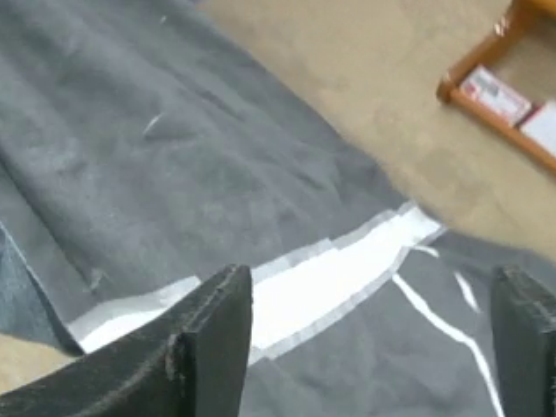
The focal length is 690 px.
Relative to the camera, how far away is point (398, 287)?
0.540 meters

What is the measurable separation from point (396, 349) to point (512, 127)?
0.860 feet

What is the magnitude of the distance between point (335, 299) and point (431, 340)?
0.080m

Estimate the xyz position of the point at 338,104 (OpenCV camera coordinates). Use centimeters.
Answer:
(6.3, -10.6, 70.7)

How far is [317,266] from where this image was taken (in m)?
0.542

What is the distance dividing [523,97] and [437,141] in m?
0.098

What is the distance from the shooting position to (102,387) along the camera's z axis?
0.085 m

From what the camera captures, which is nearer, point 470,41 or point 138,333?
point 138,333

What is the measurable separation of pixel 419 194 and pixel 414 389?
0.687ft

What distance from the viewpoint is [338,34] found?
0.754 meters

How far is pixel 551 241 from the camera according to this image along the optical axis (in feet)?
1.973

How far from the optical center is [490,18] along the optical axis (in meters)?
0.739

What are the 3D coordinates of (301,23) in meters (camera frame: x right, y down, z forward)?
(0.027, -0.205, 0.768)

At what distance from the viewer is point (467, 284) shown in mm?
538

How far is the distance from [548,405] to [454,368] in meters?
0.425

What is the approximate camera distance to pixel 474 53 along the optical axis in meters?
0.670

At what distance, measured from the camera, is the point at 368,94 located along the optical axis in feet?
2.325

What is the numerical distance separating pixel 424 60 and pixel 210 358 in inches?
25.82

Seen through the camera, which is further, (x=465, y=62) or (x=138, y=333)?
(x=465, y=62)

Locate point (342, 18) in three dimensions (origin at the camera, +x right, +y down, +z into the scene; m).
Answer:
(0.072, -0.211, 0.764)
